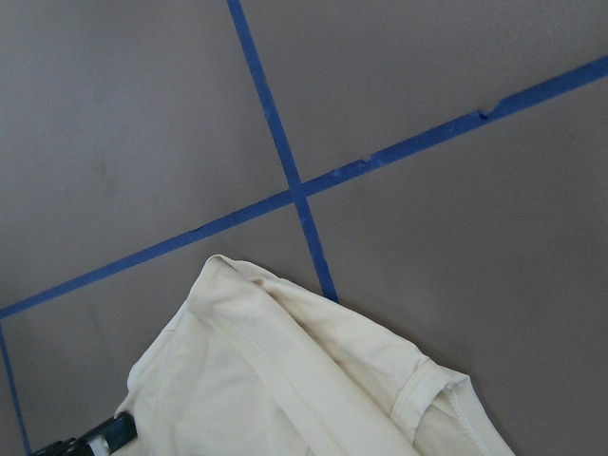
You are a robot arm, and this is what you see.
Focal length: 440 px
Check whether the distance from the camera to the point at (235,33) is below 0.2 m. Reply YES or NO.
NO

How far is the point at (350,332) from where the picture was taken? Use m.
about 0.287 m

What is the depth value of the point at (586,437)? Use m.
about 0.233 m

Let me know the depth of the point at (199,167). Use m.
about 0.343 m

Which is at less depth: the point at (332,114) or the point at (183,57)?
the point at (332,114)

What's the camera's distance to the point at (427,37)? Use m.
about 0.260 m

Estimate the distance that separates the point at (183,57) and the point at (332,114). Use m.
about 0.138 m

